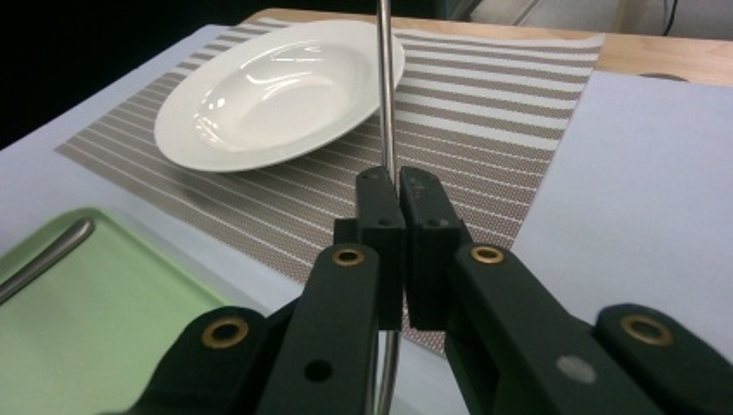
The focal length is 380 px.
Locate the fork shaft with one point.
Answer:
[386,95]

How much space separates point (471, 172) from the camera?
246 mm

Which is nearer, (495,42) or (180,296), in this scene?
(180,296)

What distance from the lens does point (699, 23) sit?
1.457 metres

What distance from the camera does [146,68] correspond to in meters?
0.481

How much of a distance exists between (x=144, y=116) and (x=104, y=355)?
0.270 meters

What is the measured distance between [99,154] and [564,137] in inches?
16.01

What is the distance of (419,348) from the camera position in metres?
0.180

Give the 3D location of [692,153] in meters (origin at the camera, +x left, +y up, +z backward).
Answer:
(-0.193, 0.032, -0.220)

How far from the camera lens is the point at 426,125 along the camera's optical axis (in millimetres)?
287

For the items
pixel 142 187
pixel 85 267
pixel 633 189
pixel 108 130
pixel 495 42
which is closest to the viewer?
pixel 633 189

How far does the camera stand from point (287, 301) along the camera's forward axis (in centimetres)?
21.2

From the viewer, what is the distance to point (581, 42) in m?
0.319

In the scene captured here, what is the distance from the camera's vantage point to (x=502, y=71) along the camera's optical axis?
312 mm

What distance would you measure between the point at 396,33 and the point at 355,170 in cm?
20.7

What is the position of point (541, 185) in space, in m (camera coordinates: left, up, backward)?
(-0.107, 0.013, -0.228)

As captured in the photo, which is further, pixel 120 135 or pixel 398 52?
pixel 120 135
